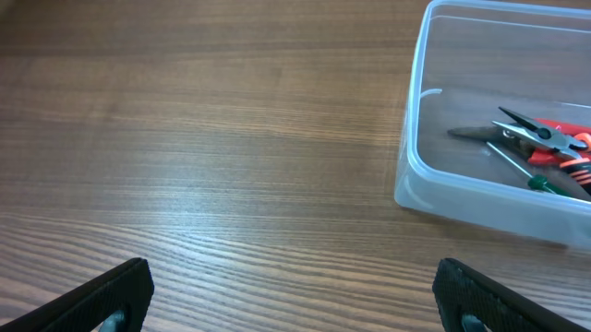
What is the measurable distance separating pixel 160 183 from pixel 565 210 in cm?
35.0

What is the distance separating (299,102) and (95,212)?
0.825 feet

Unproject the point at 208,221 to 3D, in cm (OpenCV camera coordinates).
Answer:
(-8.8, 5.5, 29.8)

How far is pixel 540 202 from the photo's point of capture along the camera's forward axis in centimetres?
19.8

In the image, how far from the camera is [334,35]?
40.0cm

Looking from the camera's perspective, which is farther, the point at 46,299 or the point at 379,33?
the point at 379,33

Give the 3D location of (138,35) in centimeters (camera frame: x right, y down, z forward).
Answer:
(-22.7, -19.0, 42.9)

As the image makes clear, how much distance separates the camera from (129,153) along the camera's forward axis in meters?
0.34

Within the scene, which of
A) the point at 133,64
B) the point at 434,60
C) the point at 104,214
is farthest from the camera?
the point at 133,64

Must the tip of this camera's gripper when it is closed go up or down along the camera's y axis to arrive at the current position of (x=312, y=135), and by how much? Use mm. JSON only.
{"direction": "up", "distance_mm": 69}

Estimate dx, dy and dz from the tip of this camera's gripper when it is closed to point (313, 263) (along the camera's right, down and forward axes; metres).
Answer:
(0.017, 0.055, 0.179)

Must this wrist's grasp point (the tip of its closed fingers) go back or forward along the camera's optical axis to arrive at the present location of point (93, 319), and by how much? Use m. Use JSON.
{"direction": "back", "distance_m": 0.026}

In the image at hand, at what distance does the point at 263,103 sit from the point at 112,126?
185 millimetres

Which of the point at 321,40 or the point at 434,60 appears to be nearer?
the point at 434,60

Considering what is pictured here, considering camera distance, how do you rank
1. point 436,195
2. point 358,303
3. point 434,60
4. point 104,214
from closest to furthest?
point 436,195, point 358,303, point 104,214, point 434,60

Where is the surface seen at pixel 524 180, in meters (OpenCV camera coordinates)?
(0.227, 0.013, 0.295)

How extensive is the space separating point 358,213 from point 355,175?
0.04 m

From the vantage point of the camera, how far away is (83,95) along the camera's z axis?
0.39m

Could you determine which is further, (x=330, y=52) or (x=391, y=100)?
(x=330, y=52)

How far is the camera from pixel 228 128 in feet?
1.13

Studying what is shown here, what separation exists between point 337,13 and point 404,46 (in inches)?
4.25

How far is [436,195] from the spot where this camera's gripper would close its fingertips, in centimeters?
17.4

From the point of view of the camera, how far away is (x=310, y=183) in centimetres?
30.9

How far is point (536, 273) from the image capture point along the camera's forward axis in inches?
10.17

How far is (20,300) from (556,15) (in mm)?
551

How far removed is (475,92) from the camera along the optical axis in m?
0.34

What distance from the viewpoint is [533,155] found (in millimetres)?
301
